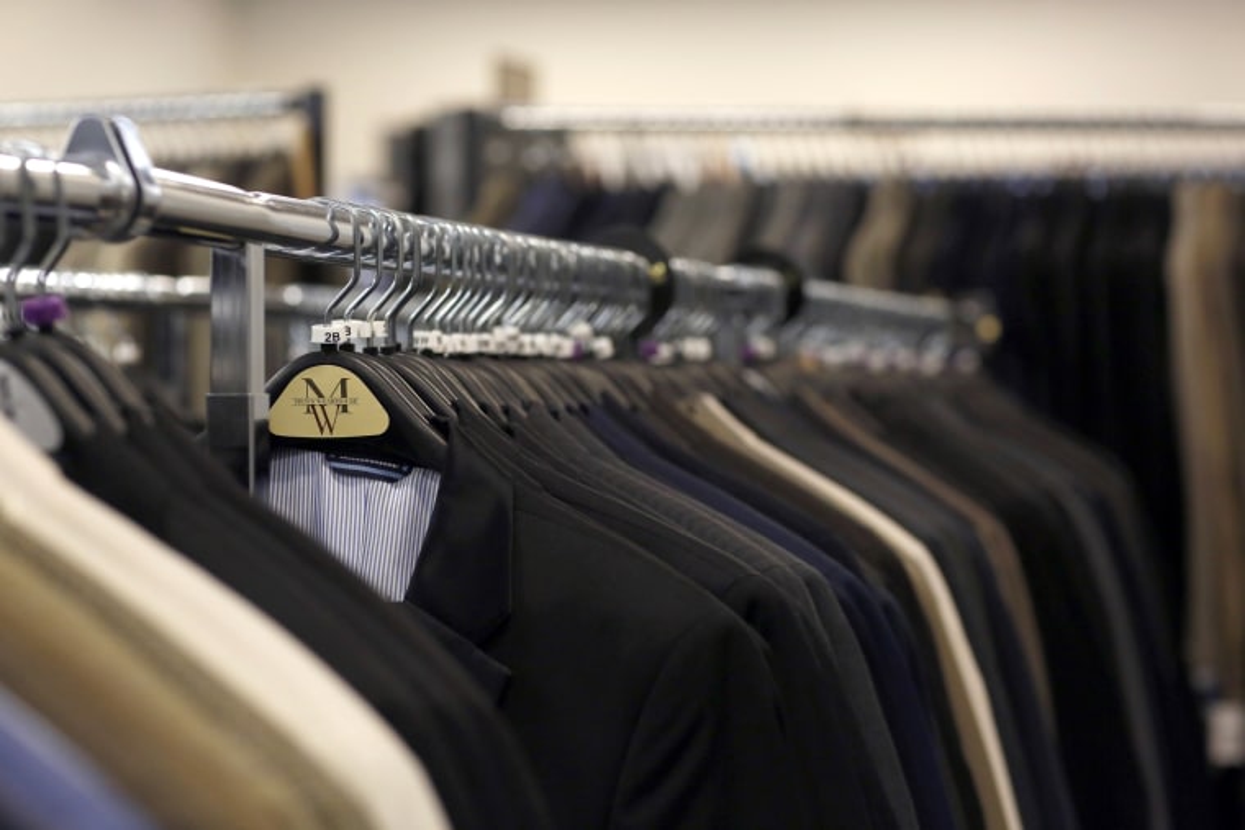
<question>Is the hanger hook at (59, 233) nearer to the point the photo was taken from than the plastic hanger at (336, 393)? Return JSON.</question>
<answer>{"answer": true}</answer>
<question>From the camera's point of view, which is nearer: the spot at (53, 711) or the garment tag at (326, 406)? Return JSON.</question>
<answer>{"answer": "spot at (53, 711)"}</answer>
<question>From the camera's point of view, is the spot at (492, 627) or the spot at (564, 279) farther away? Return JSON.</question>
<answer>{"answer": "spot at (564, 279)"}</answer>
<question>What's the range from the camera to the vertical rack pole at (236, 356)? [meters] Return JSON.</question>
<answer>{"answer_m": 1.98}</answer>
